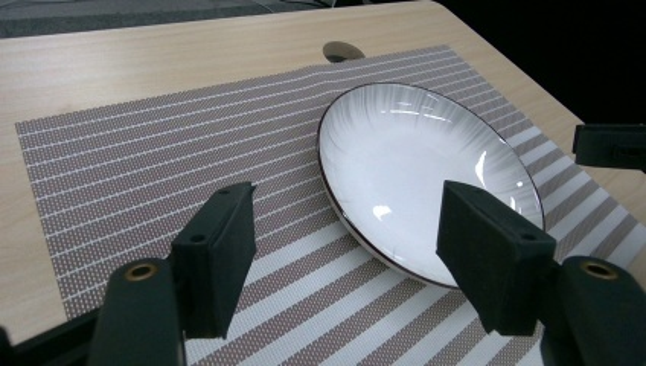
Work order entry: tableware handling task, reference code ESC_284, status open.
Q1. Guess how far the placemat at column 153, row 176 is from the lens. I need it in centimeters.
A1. 21.7cm.

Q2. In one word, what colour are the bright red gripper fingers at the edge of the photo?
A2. Black

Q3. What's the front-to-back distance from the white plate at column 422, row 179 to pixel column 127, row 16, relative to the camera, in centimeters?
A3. 96.1cm.

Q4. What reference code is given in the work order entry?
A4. The reference code is ESC_284.

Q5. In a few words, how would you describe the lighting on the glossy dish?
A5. Indoor light with bright reflections

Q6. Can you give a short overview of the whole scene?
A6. A shiny dish with a dark rim rests on a striped mat on a light wooden table. Parts of a gripper reach in from the bottom and right, and there is a round hole in the tabletop behind the mat.

